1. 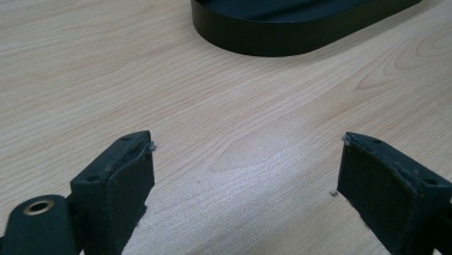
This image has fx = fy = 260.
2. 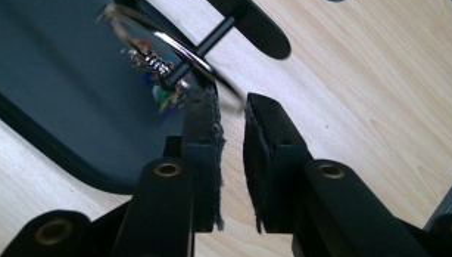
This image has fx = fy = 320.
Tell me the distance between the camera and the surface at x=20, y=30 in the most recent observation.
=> The surface at x=20, y=30 in the most recent observation sits about 27.1 cm away.
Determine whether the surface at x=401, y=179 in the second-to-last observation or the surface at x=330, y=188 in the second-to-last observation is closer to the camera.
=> The surface at x=401, y=179 in the second-to-last observation, by the look of it.
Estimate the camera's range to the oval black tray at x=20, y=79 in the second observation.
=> The depth is 27.2 cm.
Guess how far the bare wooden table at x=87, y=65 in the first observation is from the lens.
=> About 22.1 cm.
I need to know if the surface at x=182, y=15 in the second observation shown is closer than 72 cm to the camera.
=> yes
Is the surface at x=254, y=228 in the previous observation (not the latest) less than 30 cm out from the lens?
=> yes
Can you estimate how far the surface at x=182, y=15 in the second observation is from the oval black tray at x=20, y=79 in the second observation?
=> Roughly 16.0 cm.
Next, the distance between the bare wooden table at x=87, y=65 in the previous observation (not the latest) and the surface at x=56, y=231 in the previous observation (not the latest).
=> roughly 20.2 cm
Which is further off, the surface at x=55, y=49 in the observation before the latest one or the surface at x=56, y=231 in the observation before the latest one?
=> The more distant is the surface at x=55, y=49 in the observation before the latest one.
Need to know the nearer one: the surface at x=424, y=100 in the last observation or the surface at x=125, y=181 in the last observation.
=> It looks like the surface at x=125, y=181 in the last observation is nearer.
